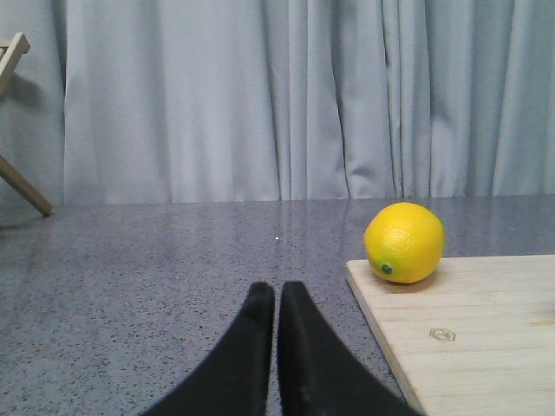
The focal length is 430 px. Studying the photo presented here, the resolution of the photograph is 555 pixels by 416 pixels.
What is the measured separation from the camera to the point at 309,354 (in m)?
0.074

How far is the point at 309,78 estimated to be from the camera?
71.1 centimetres

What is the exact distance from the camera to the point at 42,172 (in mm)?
746

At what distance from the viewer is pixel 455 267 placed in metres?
0.419

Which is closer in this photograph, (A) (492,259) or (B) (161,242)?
(A) (492,259)

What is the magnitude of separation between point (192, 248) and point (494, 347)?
1.167ft

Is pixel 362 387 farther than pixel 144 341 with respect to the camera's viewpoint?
No

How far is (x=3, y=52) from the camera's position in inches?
24.67

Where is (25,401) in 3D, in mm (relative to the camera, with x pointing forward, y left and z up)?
(272, 159, -133)

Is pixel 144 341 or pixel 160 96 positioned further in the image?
pixel 160 96

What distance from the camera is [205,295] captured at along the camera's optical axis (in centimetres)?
41.0

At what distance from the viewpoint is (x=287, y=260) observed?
1.611 ft

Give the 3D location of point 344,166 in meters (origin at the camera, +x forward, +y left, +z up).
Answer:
(0.773, -0.121, 0.043)

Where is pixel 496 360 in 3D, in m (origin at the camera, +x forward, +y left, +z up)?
(0.275, -0.139, -0.108)

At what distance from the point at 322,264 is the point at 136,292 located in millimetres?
197

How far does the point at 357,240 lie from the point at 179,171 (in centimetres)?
36.8

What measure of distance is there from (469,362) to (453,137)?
55.5cm

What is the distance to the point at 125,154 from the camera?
741 millimetres

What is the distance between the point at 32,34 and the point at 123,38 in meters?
0.143

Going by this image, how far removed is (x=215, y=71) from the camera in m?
0.721

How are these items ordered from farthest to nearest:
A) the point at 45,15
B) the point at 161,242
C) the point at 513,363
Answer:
the point at 45,15 > the point at 161,242 > the point at 513,363

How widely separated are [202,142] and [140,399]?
539 mm

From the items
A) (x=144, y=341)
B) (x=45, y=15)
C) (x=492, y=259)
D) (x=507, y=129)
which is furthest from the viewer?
(x=507, y=129)
